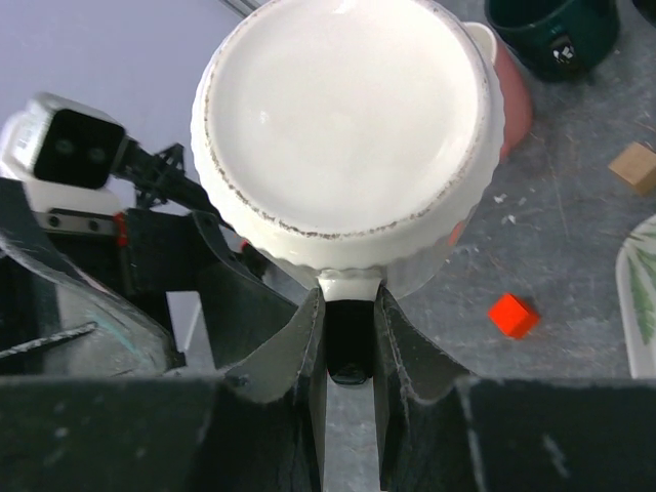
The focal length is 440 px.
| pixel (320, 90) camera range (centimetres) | 11 |
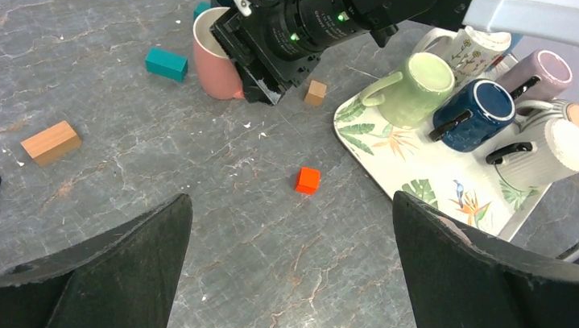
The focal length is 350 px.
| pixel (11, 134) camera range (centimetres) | 40 |
